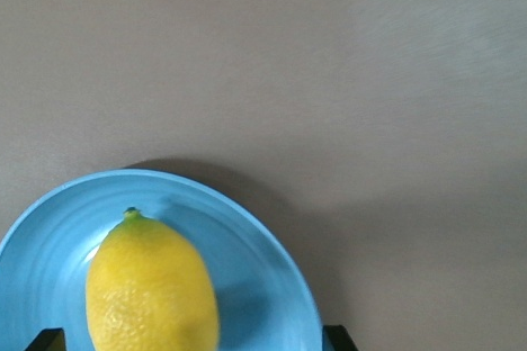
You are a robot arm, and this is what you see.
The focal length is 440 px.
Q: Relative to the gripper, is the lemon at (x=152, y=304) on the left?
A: Yes
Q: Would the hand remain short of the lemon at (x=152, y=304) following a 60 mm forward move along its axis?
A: No
